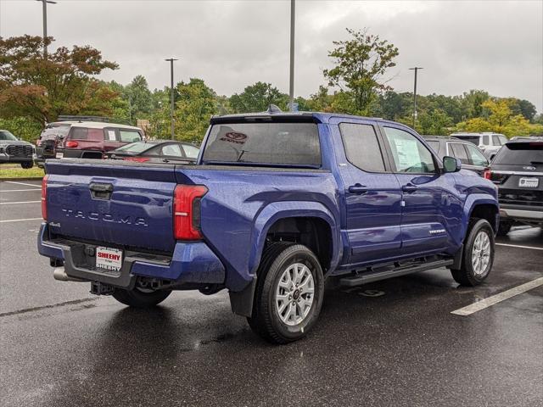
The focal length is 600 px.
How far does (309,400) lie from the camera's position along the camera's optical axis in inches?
148

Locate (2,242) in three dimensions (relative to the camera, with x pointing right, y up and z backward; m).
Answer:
(-4.16, -0.61, -9.31)

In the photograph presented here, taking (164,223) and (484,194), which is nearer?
(164,223)

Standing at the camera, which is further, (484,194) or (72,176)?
(484,194)

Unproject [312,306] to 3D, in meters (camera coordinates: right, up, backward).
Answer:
(0.35, -0.87, -5.08)

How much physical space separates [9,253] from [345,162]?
5417 mm

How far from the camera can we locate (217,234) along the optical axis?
4.24 m

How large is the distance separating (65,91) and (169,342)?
24.8 meters

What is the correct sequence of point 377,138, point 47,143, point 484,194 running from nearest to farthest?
point 377,138
point 484,194
point 47,143

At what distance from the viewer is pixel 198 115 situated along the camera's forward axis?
169ft

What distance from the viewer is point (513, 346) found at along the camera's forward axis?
15.9 feet

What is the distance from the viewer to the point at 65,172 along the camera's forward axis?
4.91 meters

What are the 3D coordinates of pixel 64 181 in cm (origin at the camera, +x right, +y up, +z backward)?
(-168, 18, -488)

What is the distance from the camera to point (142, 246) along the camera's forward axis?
14.4ft

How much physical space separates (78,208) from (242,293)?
1464mm

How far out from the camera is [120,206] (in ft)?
14.6

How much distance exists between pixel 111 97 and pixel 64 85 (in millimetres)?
2223

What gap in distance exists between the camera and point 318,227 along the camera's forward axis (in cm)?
523

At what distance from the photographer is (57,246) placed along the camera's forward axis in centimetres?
488

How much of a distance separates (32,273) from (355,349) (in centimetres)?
435

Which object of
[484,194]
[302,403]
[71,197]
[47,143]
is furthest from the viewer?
[47,143]

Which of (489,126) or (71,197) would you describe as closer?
(71,197)

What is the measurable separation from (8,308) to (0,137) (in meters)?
23.7
